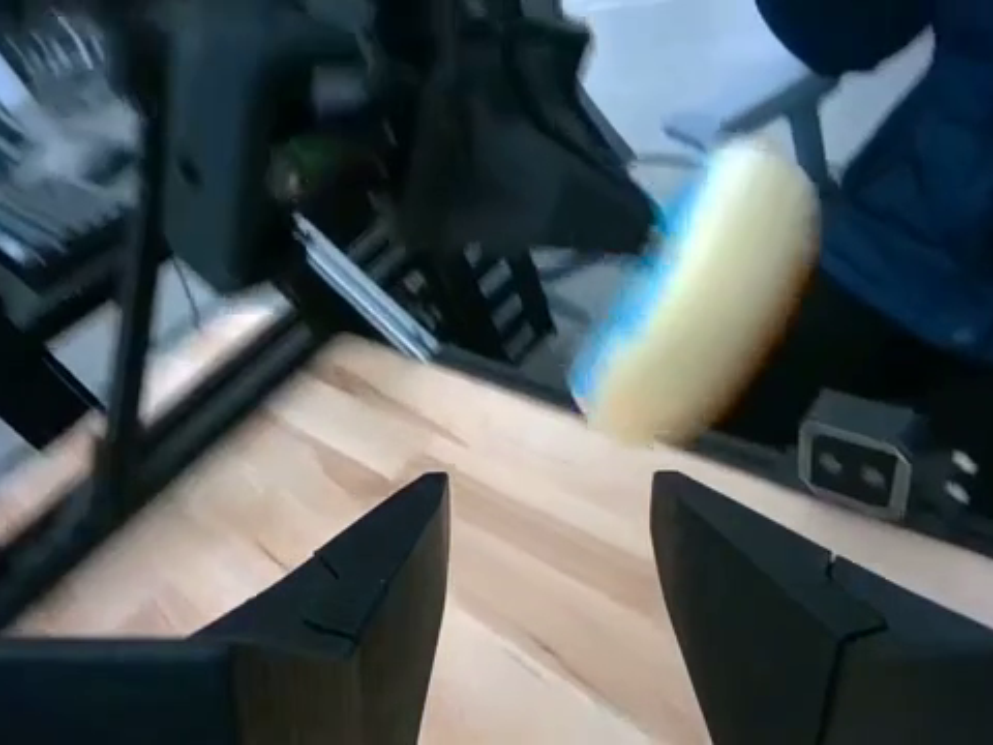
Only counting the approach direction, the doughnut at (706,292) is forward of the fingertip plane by 43 millimeters.
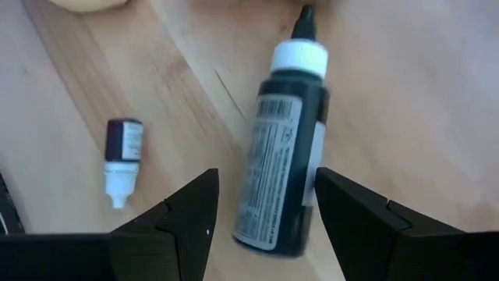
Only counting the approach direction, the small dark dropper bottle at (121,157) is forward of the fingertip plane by 28 millimeters.
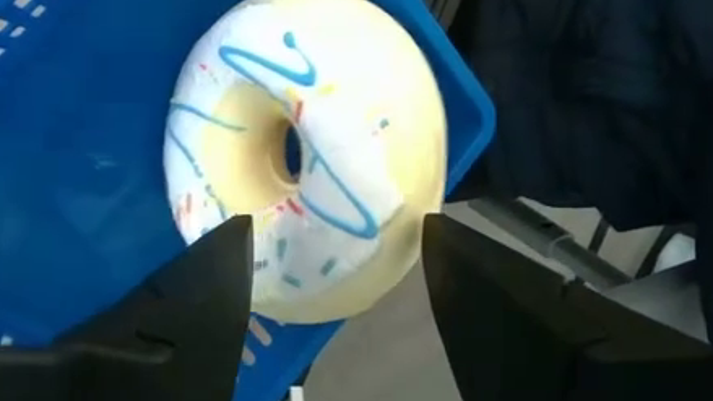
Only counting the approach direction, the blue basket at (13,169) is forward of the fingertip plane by 37 millimeters.
